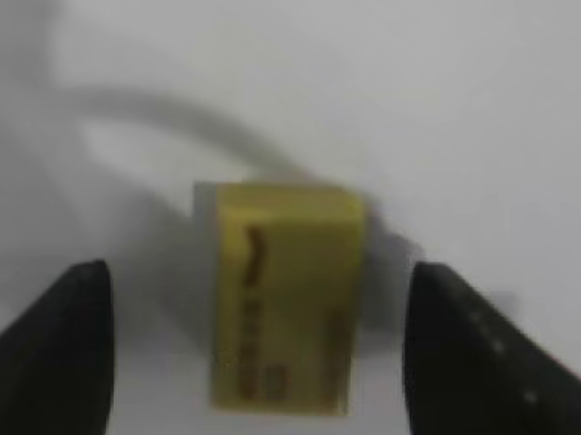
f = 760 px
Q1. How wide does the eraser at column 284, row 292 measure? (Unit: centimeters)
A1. Just about 2.1 cm.

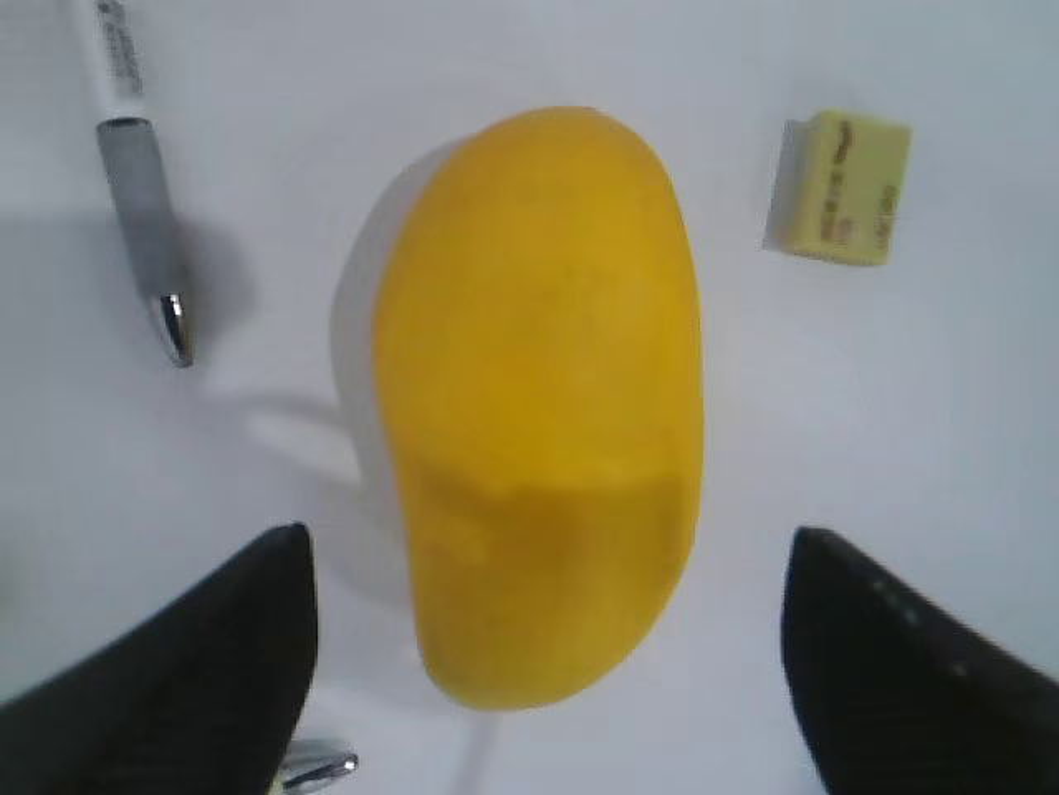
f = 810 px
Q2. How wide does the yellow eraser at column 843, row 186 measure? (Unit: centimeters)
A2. Just about 2.1 cm.

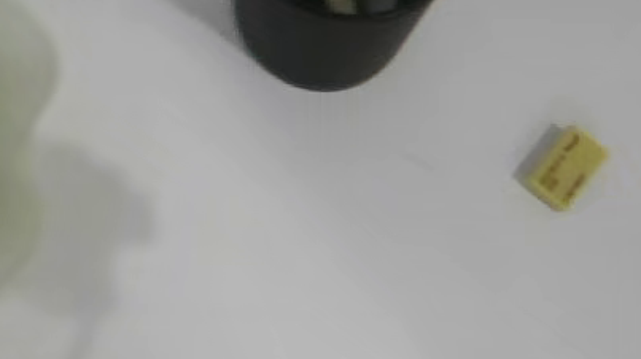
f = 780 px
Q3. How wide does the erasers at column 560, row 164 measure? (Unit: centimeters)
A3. Just about 2.8 cm.

